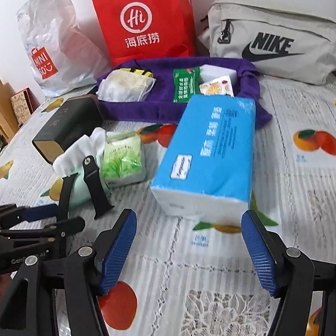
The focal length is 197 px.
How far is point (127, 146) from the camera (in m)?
0.252
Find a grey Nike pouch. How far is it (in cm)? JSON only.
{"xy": [274, 41], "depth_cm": 33.7}
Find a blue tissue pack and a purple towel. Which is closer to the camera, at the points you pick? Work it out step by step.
Blue tissue pack: at (210, 153), depth ≈ 18.2 cm
Purple towel: at (133, 109), depth ≈ 31.5 cm
Compare the depths: 18.2 < 31.5
Closer: blue tissue pack
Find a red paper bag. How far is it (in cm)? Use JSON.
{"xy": [146, 15], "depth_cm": 36.2}
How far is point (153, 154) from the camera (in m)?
0.276
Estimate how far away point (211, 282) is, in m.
0.156
